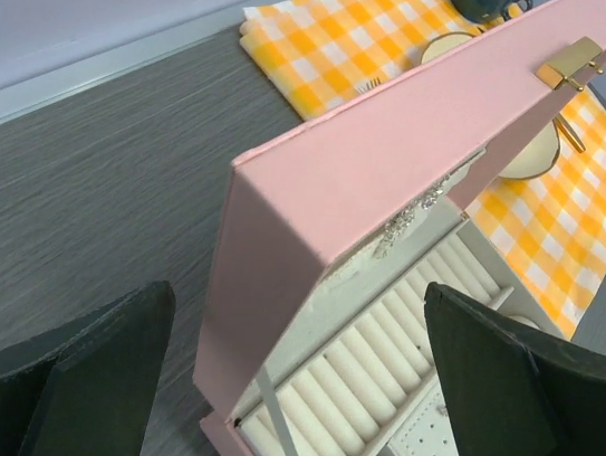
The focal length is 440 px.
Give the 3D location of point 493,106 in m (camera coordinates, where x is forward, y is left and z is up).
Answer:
(0.113, -0.050, 0.031)

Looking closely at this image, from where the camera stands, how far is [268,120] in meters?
0.396

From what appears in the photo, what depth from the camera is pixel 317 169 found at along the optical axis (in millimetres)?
87

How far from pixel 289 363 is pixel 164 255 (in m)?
0.132

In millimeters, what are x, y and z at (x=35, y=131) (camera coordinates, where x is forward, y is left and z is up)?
(312, 190, 69)

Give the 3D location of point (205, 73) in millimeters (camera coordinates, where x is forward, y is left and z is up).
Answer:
(390, 86, 136)

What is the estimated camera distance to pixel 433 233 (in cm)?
31.0

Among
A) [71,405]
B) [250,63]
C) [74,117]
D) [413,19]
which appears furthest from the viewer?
[413,19]

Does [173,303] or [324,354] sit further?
[324,354]

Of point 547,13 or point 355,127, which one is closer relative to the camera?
point 355,127

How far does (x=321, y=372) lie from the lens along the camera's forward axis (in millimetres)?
254

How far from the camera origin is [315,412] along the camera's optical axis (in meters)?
0.244

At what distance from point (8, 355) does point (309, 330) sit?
0.583 feet

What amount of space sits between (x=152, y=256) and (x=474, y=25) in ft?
1.736

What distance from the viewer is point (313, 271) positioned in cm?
8.2

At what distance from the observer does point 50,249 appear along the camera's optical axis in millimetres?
286

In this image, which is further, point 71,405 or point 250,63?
point 250,63

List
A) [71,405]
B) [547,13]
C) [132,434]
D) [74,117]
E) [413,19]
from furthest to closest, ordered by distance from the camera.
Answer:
1. [413,19]
2. [74,117]
3. [547,13]
4. [132,434]
5. [71,405]

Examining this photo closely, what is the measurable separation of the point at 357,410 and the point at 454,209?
163 millimetres

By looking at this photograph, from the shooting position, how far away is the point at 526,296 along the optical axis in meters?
0.324

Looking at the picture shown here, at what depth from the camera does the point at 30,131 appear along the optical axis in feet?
1.021

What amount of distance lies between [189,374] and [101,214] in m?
0.127

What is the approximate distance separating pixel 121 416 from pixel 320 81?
1.254ft
